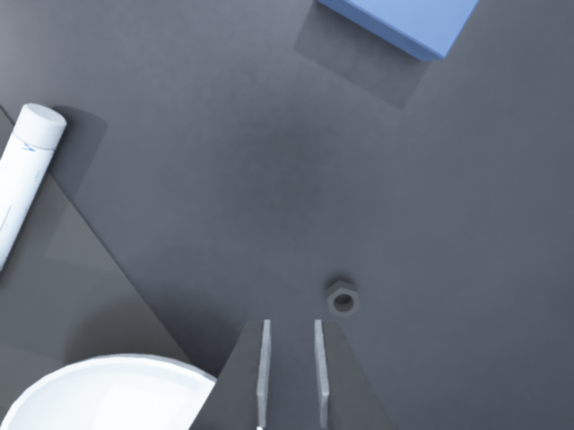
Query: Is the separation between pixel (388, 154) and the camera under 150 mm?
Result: no
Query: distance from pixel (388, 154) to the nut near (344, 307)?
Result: 83 mm
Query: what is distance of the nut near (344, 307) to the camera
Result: 237 mm
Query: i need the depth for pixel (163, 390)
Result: 252 mm
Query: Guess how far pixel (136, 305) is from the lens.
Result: 240 mm
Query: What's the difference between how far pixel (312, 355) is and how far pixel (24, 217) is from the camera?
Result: 33 mm
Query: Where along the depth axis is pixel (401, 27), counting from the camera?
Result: 168 mm
